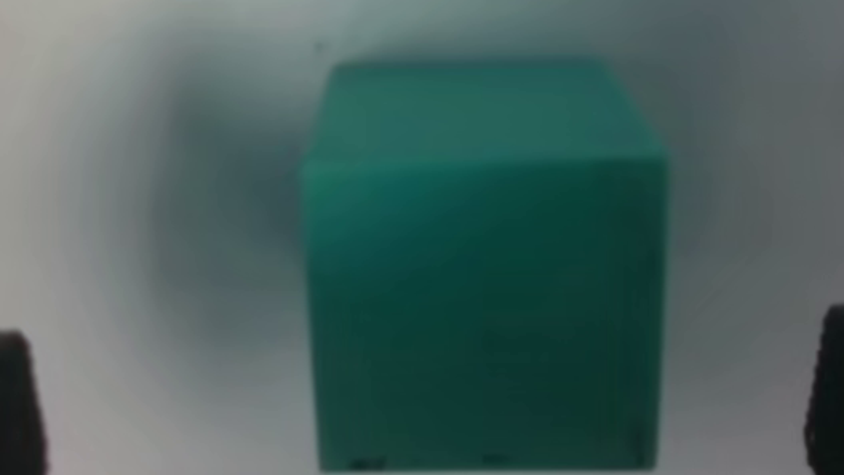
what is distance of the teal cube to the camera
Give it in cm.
10.5 cm
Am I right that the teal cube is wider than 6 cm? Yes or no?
no
